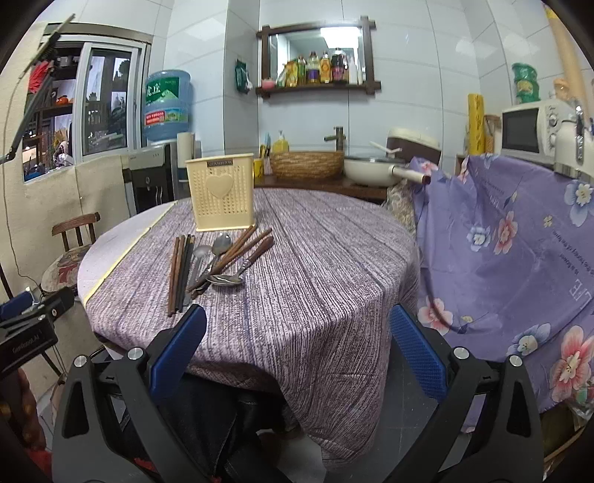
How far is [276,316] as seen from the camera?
0.746 feet

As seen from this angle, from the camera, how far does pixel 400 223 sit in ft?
1.629

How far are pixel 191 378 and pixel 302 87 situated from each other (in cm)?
140.7

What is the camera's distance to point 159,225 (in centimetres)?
51.6

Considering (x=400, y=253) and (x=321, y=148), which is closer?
(x=400, y=253)

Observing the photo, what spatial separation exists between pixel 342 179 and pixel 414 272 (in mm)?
799

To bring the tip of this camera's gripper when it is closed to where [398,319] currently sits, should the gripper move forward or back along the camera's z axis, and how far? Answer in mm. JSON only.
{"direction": "back", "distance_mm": 28}

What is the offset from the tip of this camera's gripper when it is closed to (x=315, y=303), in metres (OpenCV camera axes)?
(0.018, 0.035, 0.119)

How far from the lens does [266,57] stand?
1.141 m

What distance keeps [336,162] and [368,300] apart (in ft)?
2.894

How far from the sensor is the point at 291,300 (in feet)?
0.830

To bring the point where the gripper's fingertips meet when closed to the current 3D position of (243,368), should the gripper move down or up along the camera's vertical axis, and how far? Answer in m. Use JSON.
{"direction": "down", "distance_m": 0.089}

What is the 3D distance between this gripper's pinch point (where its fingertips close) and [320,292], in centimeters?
14.3

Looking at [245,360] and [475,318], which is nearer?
[245,360]

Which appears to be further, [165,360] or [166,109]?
[166,109]

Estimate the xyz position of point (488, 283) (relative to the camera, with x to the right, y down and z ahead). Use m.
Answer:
(0.681, 0.157, 0.595)

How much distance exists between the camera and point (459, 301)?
0.624 meters

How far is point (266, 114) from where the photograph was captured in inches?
52.08

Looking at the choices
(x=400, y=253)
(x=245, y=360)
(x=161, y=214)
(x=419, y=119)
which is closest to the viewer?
(x=245, y=360)

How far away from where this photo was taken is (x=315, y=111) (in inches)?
48.75

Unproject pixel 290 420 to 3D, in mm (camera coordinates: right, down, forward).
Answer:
(-12, 278, 270)

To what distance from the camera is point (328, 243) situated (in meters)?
0.399

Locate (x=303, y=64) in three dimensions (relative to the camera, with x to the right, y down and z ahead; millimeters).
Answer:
(35, -1045, 1067)

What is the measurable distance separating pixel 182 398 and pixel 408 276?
35.3 centimetres

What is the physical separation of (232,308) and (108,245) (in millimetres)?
404

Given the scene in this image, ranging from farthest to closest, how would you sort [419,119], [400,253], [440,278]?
[419,119], [440,278], [400,253]

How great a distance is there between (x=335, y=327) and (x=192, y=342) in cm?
16.6
